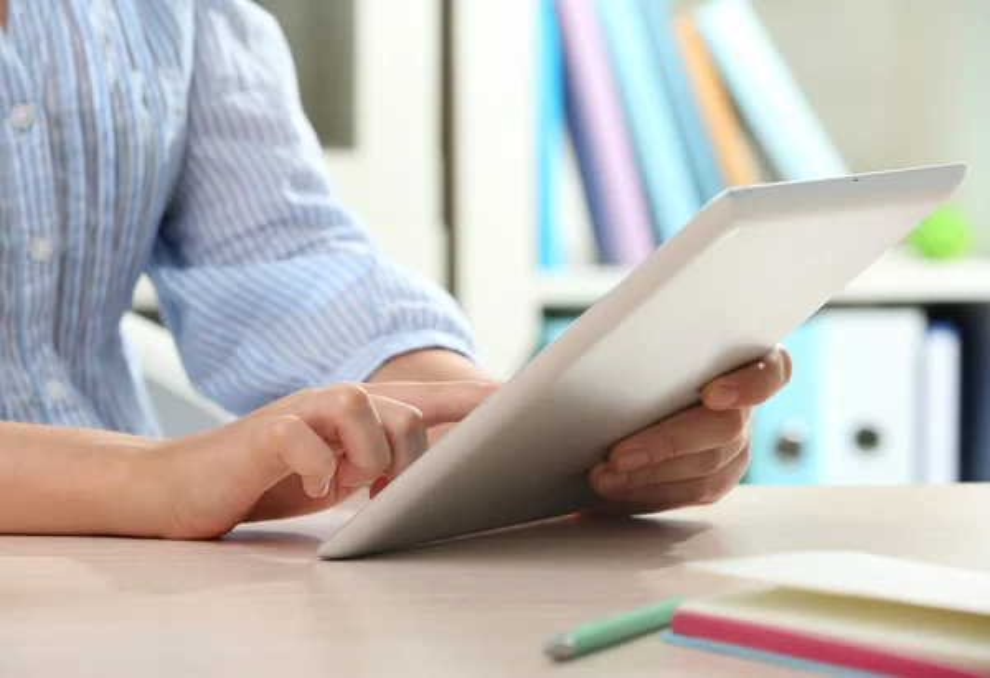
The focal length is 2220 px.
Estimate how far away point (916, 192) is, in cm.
76.6
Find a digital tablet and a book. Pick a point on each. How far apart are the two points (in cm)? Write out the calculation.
Digital tablet: at (645, 352), depth ≈ 76.3 cm
Book: at (715, 106), depth ≈ 177.0 cm
Difference in the image plane ≈ 22.7 cm
Depth difference = 177.0 - 76.3 = 100.7 cm
Straight-line distance = sqrt(difference in the image plane^2 + depth difference^2) = sqrt(22.7^2 + 100.7^2) = 103.2 cm
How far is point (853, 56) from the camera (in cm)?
202.5
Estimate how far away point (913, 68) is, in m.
1.992
